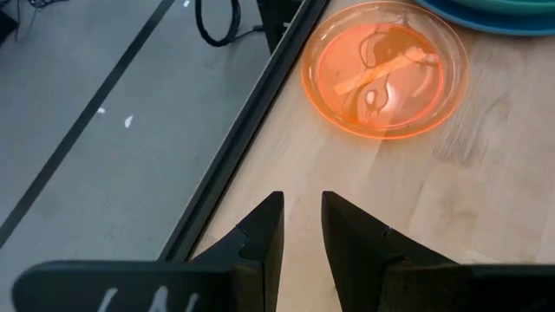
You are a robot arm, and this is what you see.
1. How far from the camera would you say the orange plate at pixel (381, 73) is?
28.4 centimetres
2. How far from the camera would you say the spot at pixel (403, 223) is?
23.8 centimetres
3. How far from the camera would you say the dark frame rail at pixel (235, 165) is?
26.7 centimetres
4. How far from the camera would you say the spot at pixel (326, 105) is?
27.8 centimetres
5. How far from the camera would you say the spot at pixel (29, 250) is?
117.9 centimetres
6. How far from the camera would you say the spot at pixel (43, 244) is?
117.6 centimetres
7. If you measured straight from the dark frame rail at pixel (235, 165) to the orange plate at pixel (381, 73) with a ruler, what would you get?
17.3 centimetres
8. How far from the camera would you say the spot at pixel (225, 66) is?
130.8 centimetres
